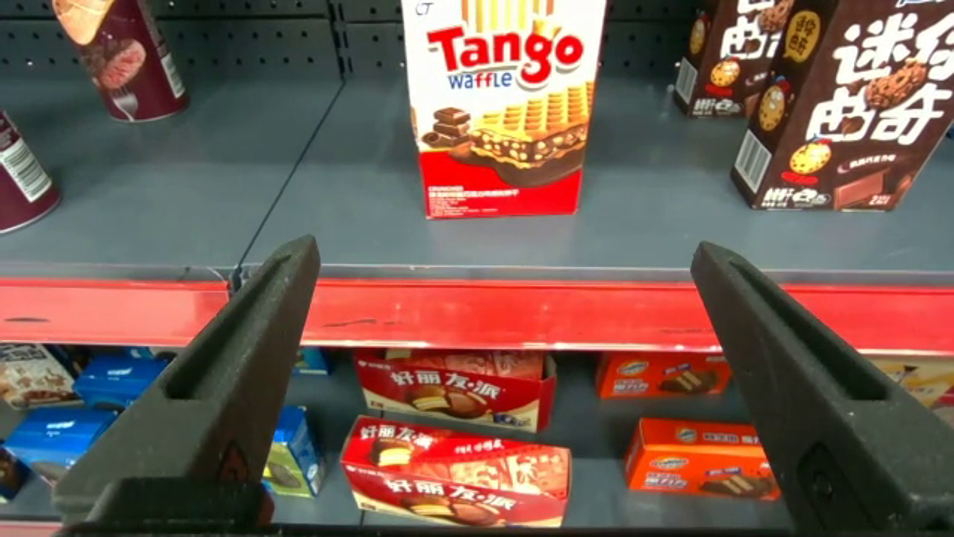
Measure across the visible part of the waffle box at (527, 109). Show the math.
Physical size: about 11.2 cm
Edges: (410, 109), (592, 109)
Size in the image = 592 - 410 = 182 px
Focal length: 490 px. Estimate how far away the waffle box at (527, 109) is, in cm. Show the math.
Distance from the camera = focal length * physical size / size in the image = 490 * 11.2 / 182 = 30.2 cm
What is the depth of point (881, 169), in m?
0.30
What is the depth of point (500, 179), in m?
0.32
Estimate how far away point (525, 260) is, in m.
0.30
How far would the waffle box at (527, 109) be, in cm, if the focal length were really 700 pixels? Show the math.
Distance from the camera = focal length * physical size / size in the image = 700 * 11.2 / 182 = 43.1 cm
